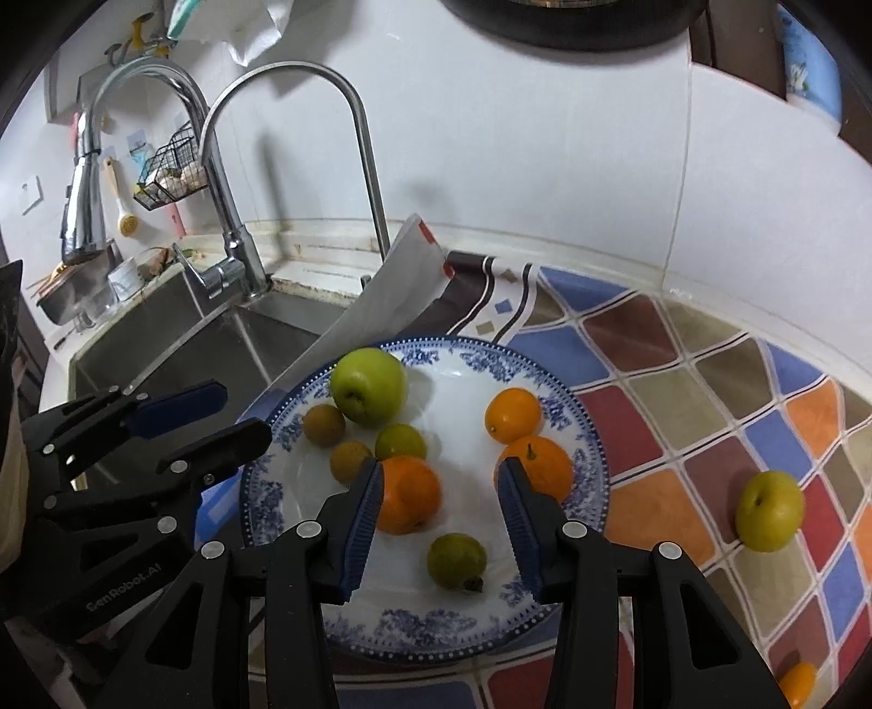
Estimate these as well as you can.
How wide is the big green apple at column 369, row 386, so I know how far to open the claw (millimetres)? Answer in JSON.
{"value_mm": 49}
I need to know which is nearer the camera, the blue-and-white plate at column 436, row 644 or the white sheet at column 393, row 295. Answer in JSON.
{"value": "blue-and-white plate"}
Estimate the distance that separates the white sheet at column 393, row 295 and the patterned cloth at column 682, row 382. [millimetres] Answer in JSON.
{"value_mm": 249}
